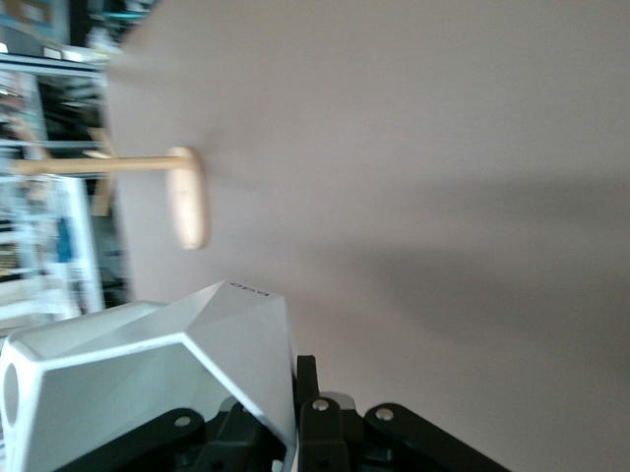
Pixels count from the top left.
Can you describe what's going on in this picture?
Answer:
A black gripper reaches in from the bottom edge beside a white, angular, hollow object, above a plain beige-grey surface. A wooden mallet-like object lies near the left edge of the surface. Beyond it is a blurry, cluttered background with white frames and assorted items.
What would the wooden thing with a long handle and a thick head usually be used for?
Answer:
It looks like a mallet, which is normally used for striking or tapping things.
Give me the range from the camera to the point @ (148, 379). (in inches)
Answer:
6.7in.
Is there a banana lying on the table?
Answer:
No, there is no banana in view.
